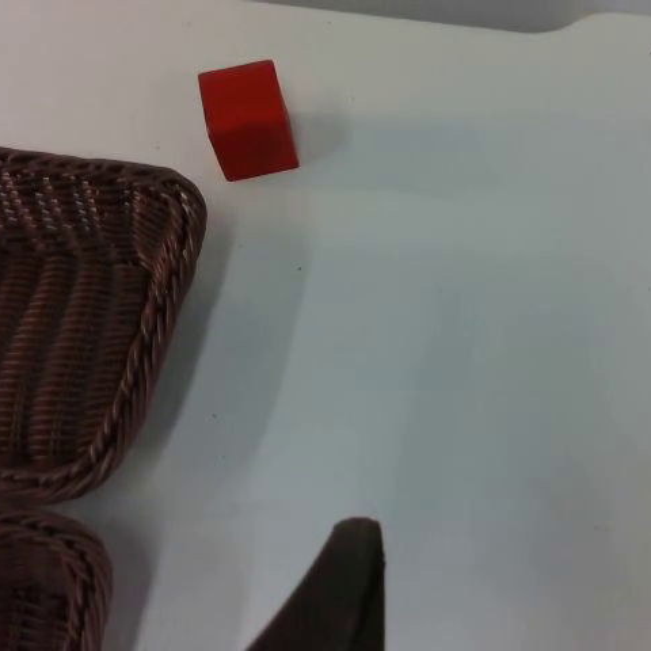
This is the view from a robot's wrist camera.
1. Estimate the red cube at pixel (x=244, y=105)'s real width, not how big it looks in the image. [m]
I'd put it at 0.048 m.
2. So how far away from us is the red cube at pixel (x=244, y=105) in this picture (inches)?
I'd estimate 20.2 in.
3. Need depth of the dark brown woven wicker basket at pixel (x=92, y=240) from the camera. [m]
Somewhere near 0.501 m.
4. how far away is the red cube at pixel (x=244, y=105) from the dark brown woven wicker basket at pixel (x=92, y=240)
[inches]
They're about 4.9 in apart.
